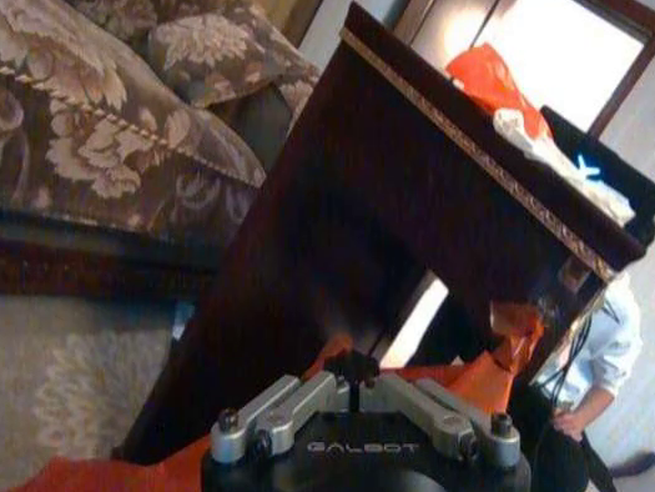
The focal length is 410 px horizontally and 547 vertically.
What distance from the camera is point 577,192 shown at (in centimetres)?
46.7

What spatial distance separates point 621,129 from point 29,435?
2.869 metres

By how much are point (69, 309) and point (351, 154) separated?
804 millimetres

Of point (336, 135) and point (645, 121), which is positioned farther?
point (645, 121)

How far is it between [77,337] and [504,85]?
0.993 meters

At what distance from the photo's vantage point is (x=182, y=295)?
1.220 meters

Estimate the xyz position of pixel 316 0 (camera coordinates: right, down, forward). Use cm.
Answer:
(-8.4, -139.2, 303.0)

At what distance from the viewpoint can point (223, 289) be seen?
707mm

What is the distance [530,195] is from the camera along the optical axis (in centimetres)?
50.2

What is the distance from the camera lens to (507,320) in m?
0.492

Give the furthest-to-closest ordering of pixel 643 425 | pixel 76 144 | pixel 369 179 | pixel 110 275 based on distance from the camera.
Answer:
pixel 643 425 → pixel 110 275 → pixel 76 144 → pixel 369 179

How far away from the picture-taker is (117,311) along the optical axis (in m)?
1.119

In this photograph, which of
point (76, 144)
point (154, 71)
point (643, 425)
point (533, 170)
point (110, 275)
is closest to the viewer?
point (533, 170)

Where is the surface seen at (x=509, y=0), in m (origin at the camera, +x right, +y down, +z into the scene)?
(1.225, -1.238, 2.679)

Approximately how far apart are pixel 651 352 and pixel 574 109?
3.696 feet

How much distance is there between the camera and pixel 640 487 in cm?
208.6

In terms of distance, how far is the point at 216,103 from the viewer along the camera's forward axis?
3.946 ft

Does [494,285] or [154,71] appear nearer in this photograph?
[494,285]

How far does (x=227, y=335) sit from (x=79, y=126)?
0.383m

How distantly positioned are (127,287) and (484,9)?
2559 mm

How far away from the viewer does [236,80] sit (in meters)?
1.240

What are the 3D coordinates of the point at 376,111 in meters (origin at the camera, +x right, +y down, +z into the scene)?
(0.074, -0.154, 0.614)

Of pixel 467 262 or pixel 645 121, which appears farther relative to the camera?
pixel 645 121
